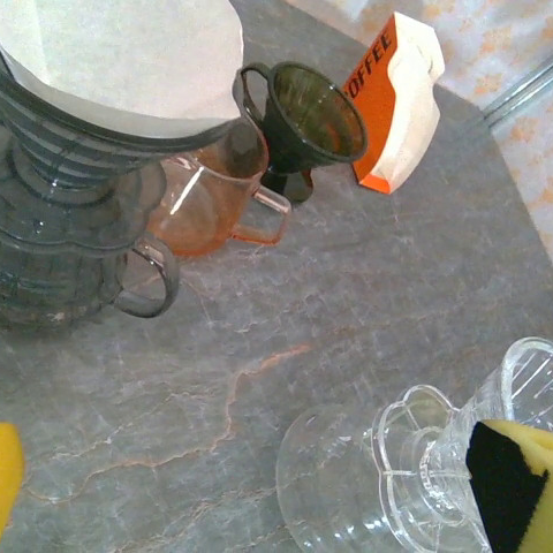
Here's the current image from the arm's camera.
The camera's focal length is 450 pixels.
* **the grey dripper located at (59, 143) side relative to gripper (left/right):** Left.
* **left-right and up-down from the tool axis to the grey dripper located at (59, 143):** Left: 6 centimetres / up: 5 centimetres.
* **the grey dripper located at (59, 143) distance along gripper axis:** 8 centimetres.
